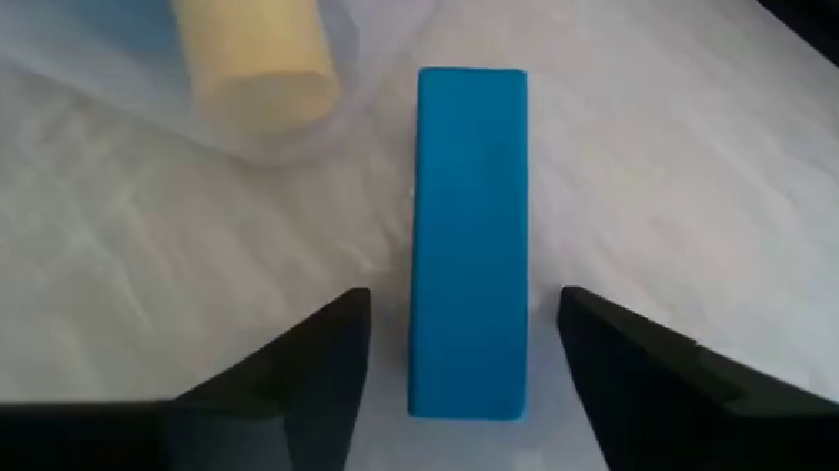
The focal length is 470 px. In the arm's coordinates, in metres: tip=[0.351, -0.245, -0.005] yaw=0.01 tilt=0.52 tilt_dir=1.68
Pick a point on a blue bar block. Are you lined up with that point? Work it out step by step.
Blue bar block: at (470, 240)
Going straight down, the gripper lands at: (463, 319)
Error right in the picture ≈ 0.001 m
Error up in the picture ≈ 0.016 m
Picture right, in the arm's axes = (cos(yaw), sin(yaw)) = (cos(0.01), sin(0.01)) = (1.000, 0.010)
Picture up, in the arm's axes = (-sin(yaw), cos(yaw)) = (-0.010, 1.000)
Move = error right · picture right + error up · picture up = 0.001 · (1.000, 0.010) + 0.016 · (-0.010, 1.000) = (0.001, 0.016) m
Goal = tip + move = (0.351, -0.245) + (0.001, 0.016) = (0.352, -0.229) m
Length of the move = √(0.001² + 0.016²) = 0.016 m
Lined up (within 0.02 m)? 0.016 < 0.02, so yes
